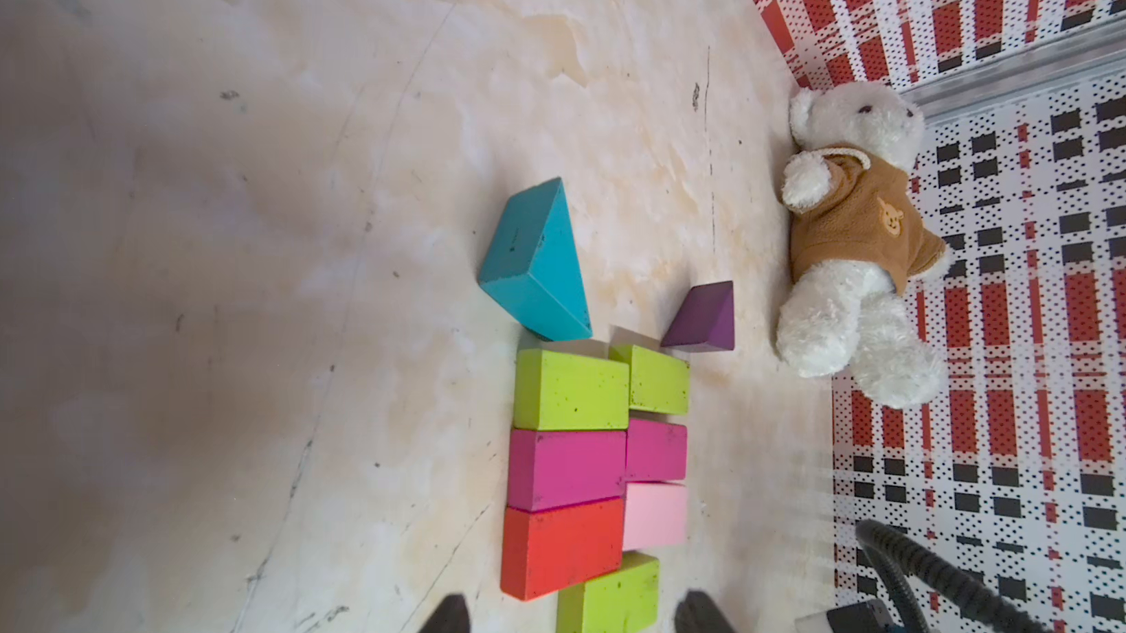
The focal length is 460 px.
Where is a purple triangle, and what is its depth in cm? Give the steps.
Pixel: (699, 331)
Edge pixels: (674, 317), (733, 315)
Span in the image = sqrt((733 - 674)**2 + (317 - 315)**2) = 59 px
True span ~ 3.4 cm
Distance from the camera = focal length * true span / span in the image = 460 * 3.4 / 59 = 26.5 cm
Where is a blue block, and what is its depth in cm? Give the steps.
Pixel: (530, 277)
Edge pixels: (479, 276), (577, 257)
Span in the image = sqrt((577 - 479)**2 + (276 - 257)**2) = 100 px
True span ~ 3.7 cm
Distance from the camera = focal length * true span / span in the image = 460 * 3.7 / 100 = 17.0 cm
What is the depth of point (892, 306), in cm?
45.0
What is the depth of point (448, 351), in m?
0.165
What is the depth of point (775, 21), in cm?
50.3
